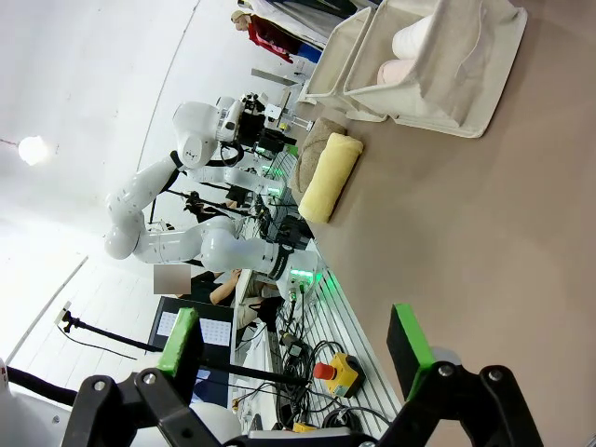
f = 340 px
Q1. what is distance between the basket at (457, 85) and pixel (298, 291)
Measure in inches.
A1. 35.3 in

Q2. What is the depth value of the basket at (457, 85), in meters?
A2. 0.359 m, roughly.

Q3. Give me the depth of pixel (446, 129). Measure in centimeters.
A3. Close to 43.6 cm.

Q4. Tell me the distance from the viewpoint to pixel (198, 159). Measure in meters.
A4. 0.837 m.

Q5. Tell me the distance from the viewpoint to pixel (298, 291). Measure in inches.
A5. Maybe 45.0 in.

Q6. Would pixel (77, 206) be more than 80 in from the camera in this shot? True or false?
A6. True

